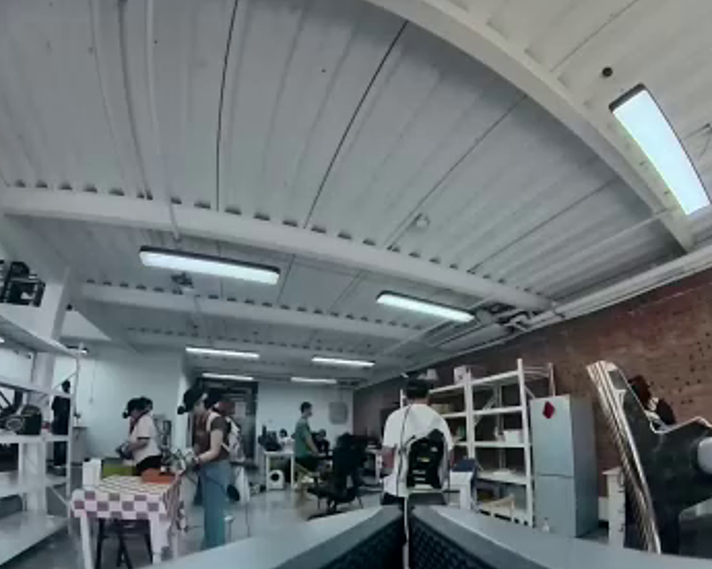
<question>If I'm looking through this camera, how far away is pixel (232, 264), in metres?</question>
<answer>2.614 metres.</answer>
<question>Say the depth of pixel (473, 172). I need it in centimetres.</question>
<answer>I'd say 206.0 centimetres.</answer>
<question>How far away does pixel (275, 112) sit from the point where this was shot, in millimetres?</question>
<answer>It's about 1772 millimetres away.</answer>
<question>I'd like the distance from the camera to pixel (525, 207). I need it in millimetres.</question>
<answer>Maybe 2290 millimetres.</answer>
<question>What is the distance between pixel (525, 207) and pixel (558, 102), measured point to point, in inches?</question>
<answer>Close to 45.1 inches.</answer>
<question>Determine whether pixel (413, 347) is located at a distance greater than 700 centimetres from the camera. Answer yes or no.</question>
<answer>No.</answer>
